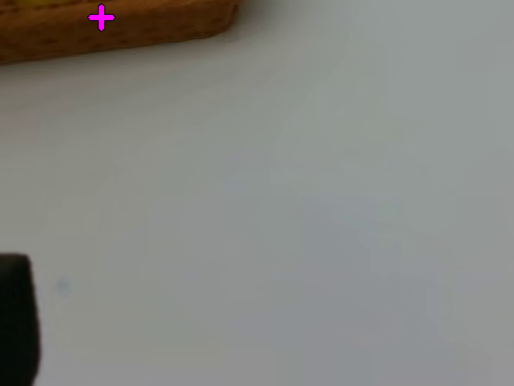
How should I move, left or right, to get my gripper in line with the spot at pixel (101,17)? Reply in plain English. I'm going with left.
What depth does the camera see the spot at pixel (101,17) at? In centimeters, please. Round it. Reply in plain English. 49 cm.
